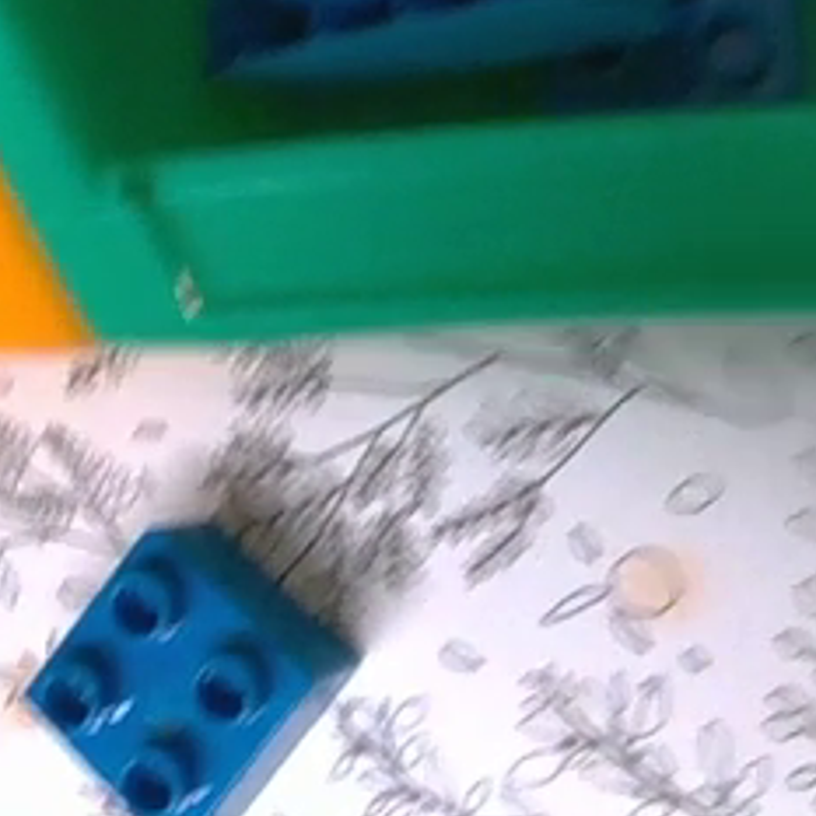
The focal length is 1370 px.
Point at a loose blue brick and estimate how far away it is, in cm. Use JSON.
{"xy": [190, 681], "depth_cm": 17.7}
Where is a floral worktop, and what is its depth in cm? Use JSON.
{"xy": [779, 583], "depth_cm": 17.9}
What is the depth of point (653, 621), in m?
0.184
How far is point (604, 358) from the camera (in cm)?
19.0
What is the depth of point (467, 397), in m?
0.195
